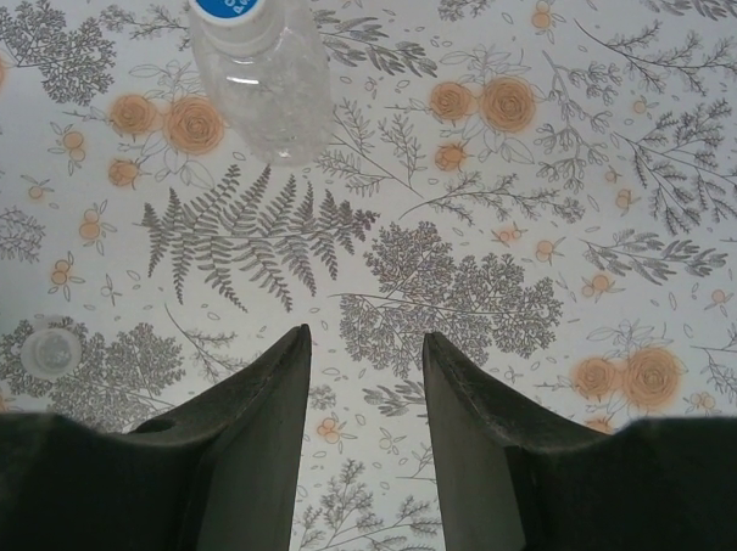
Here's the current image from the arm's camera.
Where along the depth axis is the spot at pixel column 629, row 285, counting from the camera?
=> 340 mm
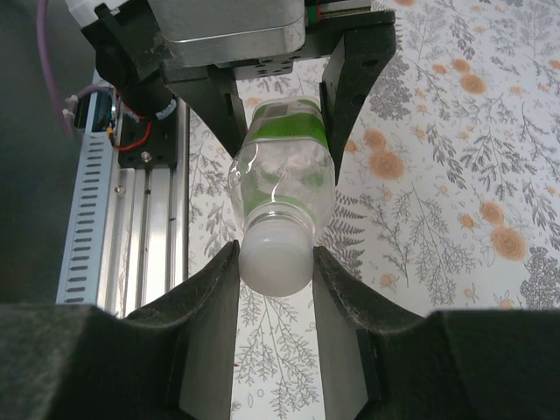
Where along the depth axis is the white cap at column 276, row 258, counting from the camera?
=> 139 mm
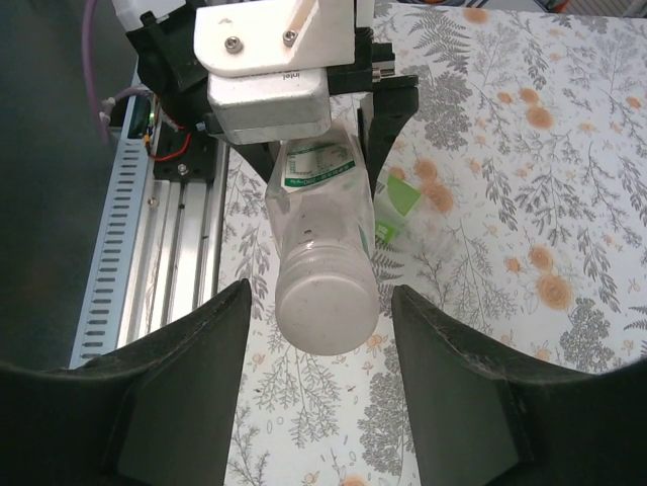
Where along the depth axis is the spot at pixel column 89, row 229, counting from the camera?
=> 438 mm
